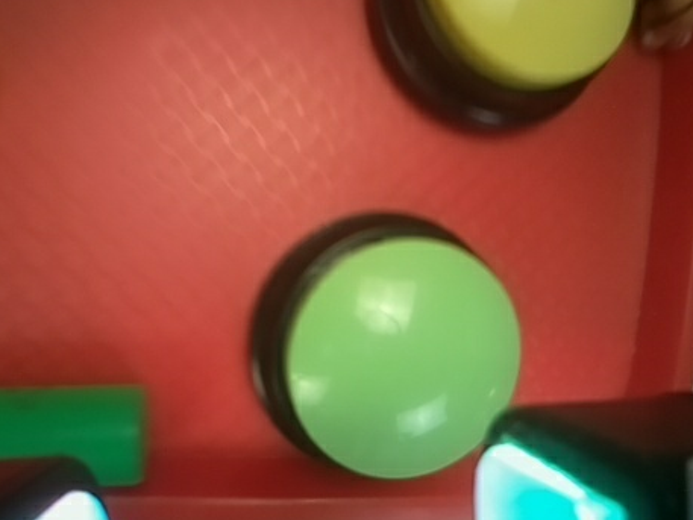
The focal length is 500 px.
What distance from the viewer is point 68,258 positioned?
0.155 m

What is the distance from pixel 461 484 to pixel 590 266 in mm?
99

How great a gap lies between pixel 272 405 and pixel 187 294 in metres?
0.047

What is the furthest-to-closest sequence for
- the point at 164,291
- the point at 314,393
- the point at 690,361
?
the point at 690,361 → the point at 164,291 → the point at 314,393

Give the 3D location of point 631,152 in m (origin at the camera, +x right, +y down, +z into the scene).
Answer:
(0.114, -0.043, 0.208)

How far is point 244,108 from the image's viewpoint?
0.170m

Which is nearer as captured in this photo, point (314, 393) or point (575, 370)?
point (314, 393)

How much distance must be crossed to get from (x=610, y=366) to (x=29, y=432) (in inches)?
8.36

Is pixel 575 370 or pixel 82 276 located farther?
pixel 575 370

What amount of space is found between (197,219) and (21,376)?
0.257 feet

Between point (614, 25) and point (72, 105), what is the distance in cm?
17.4

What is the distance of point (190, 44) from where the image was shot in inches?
6.54

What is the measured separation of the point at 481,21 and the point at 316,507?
0.161 m

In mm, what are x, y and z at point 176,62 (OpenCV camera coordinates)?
(-56, -66, 165)

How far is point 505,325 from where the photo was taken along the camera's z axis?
0.155 metres

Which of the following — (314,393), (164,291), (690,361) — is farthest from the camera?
(690,361)

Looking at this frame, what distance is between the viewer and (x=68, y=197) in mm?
156

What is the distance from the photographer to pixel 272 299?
15.9 centimetres

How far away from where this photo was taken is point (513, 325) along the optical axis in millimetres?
156

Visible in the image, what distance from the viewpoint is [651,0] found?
0.628ft

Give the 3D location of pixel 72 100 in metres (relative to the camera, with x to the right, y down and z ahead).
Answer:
(-0.088, -0.052, 0.156)

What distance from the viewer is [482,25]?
0.497 ft

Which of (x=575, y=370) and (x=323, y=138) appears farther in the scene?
(x=575, y=370)
